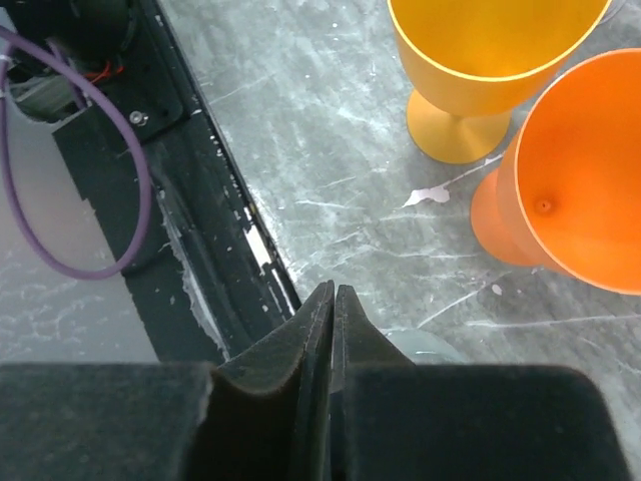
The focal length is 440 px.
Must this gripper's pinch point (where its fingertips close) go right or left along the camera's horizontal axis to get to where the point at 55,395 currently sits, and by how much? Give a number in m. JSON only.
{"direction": "left", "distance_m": 0.025}

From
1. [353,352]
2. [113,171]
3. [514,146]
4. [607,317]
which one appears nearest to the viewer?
[353,352]

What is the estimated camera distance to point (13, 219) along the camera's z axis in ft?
1.27

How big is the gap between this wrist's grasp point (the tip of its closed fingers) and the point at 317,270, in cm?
18.3

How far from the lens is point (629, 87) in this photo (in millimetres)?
157

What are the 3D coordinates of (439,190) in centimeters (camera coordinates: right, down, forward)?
(8.8, -3.6, 31.4)

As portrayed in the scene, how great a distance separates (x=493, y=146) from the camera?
0.30 metres

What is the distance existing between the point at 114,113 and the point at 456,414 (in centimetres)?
33.5

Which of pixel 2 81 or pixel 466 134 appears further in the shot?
pixel 2 81

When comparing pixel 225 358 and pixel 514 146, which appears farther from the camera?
pixel 225 358

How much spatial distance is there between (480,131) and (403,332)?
156 mm

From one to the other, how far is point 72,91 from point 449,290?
34.2 cm

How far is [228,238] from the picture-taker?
1.140 ft

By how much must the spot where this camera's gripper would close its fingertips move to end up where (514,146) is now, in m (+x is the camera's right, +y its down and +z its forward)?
(0.065, -0.052, 0.002)

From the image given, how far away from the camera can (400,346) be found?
12.32 inches

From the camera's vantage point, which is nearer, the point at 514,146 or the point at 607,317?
the point at 514,146

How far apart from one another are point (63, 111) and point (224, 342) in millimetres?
236

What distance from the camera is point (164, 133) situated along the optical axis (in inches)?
14.22

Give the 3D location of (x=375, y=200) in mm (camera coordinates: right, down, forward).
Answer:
(41, -30, 324)

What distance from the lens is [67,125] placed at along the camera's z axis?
37.7 cm

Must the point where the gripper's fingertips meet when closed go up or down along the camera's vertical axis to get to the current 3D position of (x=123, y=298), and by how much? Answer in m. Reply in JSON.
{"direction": "down", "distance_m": 0.029}

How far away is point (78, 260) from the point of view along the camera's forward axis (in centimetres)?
37.3

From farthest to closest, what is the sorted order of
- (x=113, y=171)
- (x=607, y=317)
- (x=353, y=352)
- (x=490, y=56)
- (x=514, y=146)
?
(x=113, y=171), (x=607, y=317), (x=490, y=56), (x=514, y=146), (x=353, y=352)

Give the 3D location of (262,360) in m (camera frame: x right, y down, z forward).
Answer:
(-0.011, 0.022, 0.083)

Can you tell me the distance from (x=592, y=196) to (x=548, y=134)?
0.05m

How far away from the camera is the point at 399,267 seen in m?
0.32

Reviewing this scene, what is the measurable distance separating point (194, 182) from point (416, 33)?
215 mm
